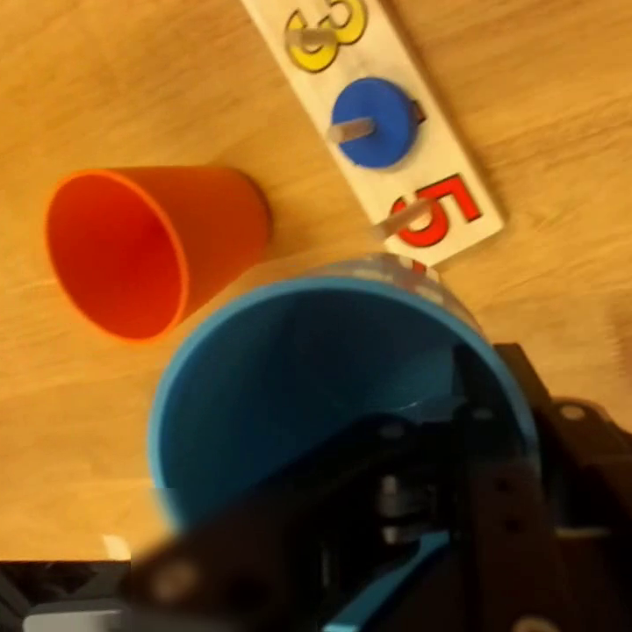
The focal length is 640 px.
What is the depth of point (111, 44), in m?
0.33
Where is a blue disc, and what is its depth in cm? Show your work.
Pixel: (374, 99)
Opposite edges: (361, 79), (390, 166)
Size in the image = sqrt((390 - 361)^2 + (166 - 79)^2) = 92 px
Real size ≈ 3.7 cm
Distance = focal length * real size / size in the image = 640 * 3.7 / 92 = 25.7 cm
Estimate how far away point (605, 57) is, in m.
0.25
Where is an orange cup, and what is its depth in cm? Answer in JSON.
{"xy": [132, 248], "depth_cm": 31.9}
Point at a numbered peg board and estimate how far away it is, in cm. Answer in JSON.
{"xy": [433, 174], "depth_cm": 27.9}
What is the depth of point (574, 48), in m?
0.25
